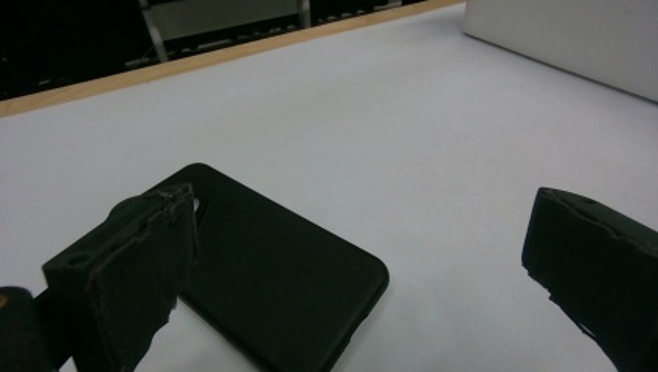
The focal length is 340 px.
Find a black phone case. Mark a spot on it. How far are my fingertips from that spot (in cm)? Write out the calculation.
Where the fingertips would meet: pixel (359, 205), depth ≈ 11.2 cm
Black phone case: pixel (286, 289), depth ≈ 16.6 cm
Ahead = object depth - fingertip depth = 16.6 - 11.2 = 5.4 cm
Right of the fingertips ≈ -3.1 cm
Down from the fingertips ≈ 4.5 cm
Distance = sqrt(ahead^2 + right^2 + down^2) = sqrt(5.4^2 + (-3.1)^2 + 4.5^2) = 7.7 cm
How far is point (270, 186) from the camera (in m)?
0.235
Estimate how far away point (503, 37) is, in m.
0.402
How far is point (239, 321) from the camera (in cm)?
15.4
